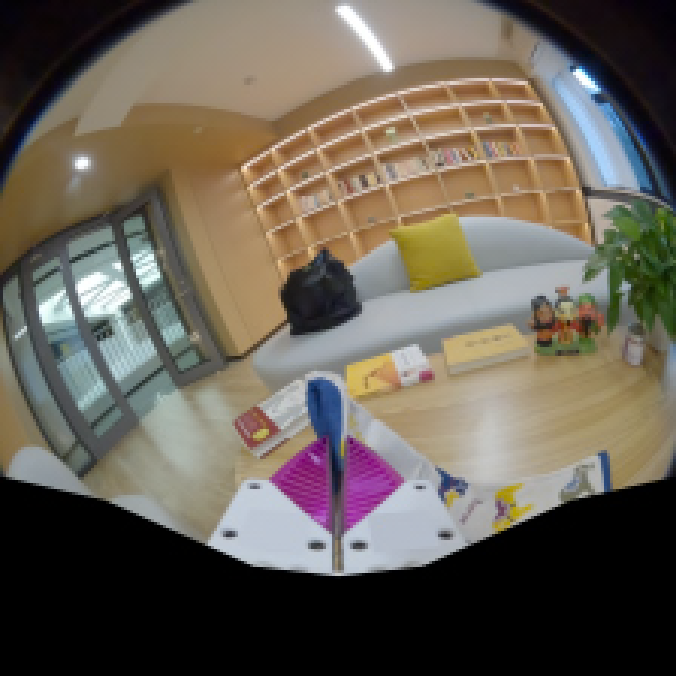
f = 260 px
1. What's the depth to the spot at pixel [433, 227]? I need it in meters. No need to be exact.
1.29 m.
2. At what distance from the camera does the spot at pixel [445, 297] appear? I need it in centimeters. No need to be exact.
113 cm.
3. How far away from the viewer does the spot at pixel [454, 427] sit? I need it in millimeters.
409 mm.
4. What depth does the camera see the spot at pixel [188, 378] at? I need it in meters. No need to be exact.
2.57 m.
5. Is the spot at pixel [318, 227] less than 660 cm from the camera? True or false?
True.
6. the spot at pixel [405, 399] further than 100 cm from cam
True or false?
False.
